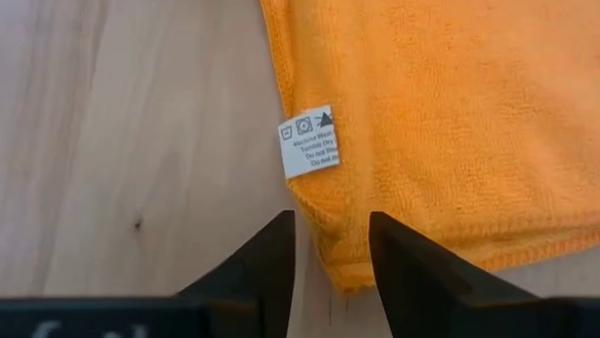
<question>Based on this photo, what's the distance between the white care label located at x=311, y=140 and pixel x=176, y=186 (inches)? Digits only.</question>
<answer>2.2</answer>
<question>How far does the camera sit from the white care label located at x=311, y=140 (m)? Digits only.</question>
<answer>0.123</answer>
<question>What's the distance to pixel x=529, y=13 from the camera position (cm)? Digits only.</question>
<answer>13.8</answer>
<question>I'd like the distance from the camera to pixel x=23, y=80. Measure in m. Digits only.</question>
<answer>0.138</answer>
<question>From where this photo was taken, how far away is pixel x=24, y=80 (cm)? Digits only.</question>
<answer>13.8</answer>
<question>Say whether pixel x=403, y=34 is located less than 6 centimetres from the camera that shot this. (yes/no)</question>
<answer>no</answer>
